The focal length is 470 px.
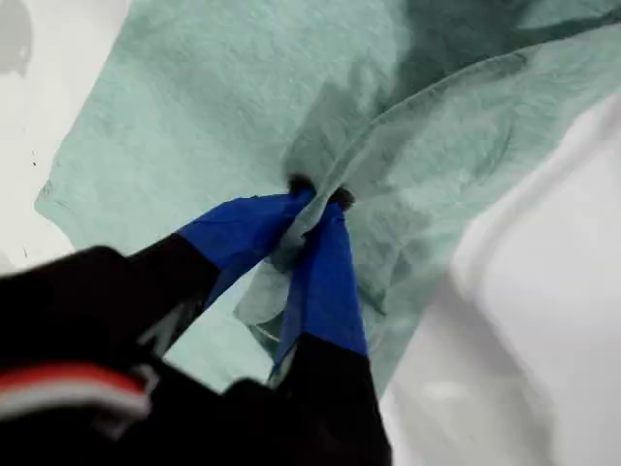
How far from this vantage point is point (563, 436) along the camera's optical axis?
0.208 metres

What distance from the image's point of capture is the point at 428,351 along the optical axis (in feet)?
0.729

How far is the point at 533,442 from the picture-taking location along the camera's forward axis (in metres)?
0.215

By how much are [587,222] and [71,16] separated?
27.0 centimetres

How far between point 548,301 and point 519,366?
33 mm

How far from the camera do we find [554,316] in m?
0.197

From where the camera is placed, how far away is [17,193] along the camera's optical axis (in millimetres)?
344

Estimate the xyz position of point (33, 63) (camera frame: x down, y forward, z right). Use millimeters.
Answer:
(-101, 286, -163)

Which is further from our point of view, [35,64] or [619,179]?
[35,64]

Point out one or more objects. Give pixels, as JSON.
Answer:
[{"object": "tshirt", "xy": [213, 87]}]

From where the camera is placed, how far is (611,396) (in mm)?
195

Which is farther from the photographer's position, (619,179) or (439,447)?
(439,447)

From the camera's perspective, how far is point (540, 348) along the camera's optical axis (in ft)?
0.665

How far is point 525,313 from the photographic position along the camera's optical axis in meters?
0.201

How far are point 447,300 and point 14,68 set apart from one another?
289 millimetres

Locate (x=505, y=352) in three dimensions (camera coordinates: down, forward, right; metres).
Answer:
(0.052, 0.210, 0.086)

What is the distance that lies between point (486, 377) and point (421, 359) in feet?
0.095
